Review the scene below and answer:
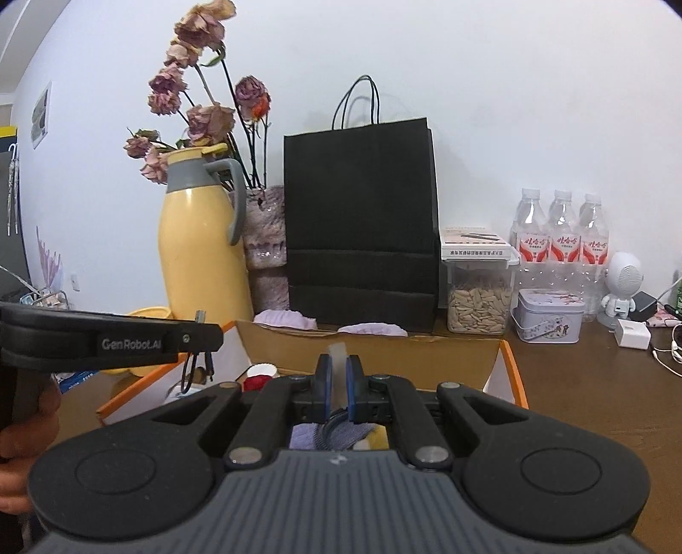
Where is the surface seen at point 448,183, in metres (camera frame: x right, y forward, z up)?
(0.191, 0.520, 0.179)

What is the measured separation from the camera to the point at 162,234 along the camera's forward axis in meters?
0.422

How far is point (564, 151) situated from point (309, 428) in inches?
22.62

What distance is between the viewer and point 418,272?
0.467 metres

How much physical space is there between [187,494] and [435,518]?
0.040 meters

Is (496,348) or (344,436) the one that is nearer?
(344,436)

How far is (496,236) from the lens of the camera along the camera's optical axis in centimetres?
43.6

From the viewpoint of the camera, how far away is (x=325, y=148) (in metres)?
0.478

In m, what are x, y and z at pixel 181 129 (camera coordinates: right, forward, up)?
(-0.415, 0.686, 0.406)

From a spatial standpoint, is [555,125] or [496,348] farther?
[555,125]

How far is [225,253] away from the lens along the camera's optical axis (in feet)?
1.455

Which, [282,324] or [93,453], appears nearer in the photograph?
[93,453]

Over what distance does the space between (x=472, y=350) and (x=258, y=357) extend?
0.865 feet

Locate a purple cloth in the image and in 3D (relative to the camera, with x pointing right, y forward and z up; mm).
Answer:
[302,437], at (-27, 213, -111)

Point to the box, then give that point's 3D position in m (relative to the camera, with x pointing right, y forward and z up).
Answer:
[426, 360], at (0.092, 0.325, -0.080)

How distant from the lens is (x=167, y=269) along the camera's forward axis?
0.432m

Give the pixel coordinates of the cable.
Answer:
(189, 375)

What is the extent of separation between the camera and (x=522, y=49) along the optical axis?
0.382 meters

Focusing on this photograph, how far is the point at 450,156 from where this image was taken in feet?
1.651

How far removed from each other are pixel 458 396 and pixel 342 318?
46.0 cm
